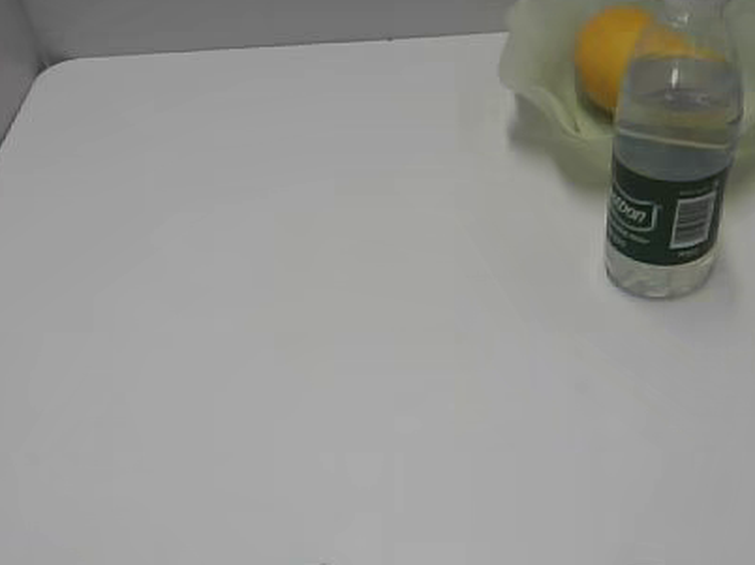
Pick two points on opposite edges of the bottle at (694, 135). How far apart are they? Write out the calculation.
Physical size ≈ 5.5 cm
Edge pixels: (617, 128), (737, 139)
Size in the image = √((737 − 617)² + (139 − 128)²) = 121 px
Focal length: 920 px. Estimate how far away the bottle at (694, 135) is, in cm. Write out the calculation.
Distance from the camera = focal length × physical size ÷ size in the image = 920 × 5.5 ÷ 121 = 41.8 cm
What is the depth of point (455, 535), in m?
0.403
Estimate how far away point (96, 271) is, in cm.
53.2
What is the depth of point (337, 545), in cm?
40.3
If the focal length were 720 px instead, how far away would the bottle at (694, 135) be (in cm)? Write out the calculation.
Distance from the camera = focal length × physical size ÷ size in the image = 720 × 5.5 ÷ 121 = 32.7 cm
